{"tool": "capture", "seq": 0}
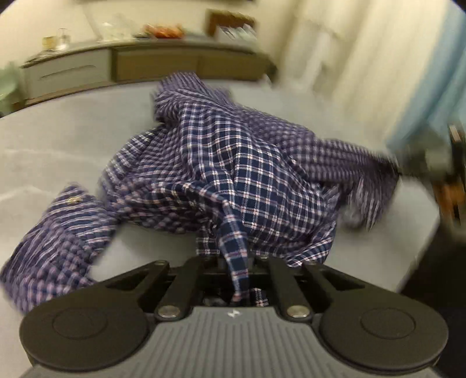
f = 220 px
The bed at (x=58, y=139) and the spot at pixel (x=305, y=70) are one hundred seventy-nine centimetres apart.
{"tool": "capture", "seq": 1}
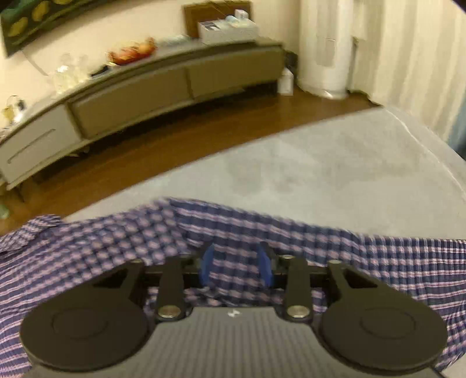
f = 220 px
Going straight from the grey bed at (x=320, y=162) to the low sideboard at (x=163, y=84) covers eighty-seven centimetres.
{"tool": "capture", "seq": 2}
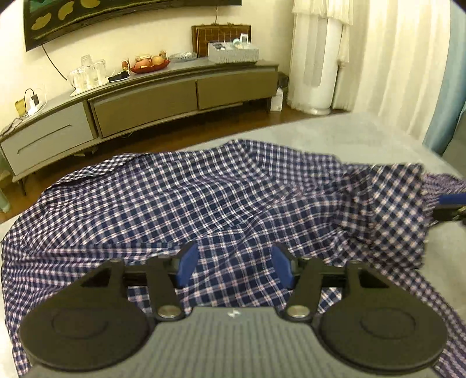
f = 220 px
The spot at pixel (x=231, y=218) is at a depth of twenty-three centimetres.
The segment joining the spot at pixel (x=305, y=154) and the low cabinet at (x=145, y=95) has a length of ninety-eight centimetres.
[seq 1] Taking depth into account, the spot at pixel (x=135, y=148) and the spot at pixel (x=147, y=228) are ninety-eight centimetres apart.
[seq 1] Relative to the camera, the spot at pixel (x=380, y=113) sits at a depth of thirty centimetres.
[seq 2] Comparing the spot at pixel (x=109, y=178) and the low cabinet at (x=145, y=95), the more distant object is the low cabinet at (x=145, y=95).
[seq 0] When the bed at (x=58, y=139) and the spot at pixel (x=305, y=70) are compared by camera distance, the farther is the spot at pixel (x=305, y=70).
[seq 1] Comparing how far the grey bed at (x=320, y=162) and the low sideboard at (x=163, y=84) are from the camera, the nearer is the grey bed.
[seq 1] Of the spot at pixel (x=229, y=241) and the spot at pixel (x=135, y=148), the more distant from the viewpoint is the spot at pixel (x=135, y=148).
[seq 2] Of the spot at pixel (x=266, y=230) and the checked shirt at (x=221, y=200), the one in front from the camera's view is the spot at pixel (x=266, y=230).
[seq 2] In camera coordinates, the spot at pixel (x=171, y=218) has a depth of twenty-two centimetres.
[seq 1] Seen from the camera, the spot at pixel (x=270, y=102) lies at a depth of one hundred twenty centimetres.
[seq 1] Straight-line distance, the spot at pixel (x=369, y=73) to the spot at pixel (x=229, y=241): one hundred fifty-two centimetres.
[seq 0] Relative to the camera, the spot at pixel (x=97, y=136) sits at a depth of thirty-one centimetres.
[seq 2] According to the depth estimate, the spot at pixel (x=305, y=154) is thirty-one centimetres from the camera.
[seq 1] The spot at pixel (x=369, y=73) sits one hundred four centimetres from the camera.
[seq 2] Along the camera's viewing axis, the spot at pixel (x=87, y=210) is twenty-two centimetres out.
